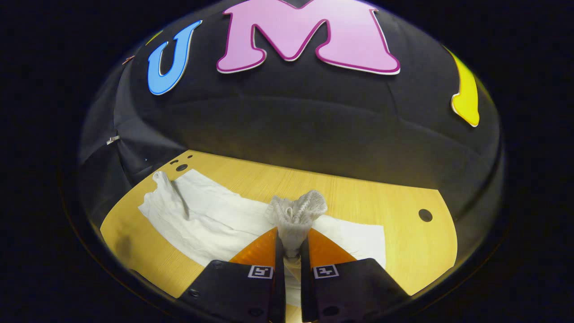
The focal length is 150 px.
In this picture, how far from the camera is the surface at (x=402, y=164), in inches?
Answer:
roughly 12.4 in
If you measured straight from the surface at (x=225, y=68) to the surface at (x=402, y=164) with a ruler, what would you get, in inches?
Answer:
roughly 22.0 in
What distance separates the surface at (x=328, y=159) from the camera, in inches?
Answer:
roughly 15.3 in
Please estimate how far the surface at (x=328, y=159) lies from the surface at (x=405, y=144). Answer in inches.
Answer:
roughly 8.9 in
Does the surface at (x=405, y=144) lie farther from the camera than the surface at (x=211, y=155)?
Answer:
no
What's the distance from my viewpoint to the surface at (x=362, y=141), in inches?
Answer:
roughly 12.4 in
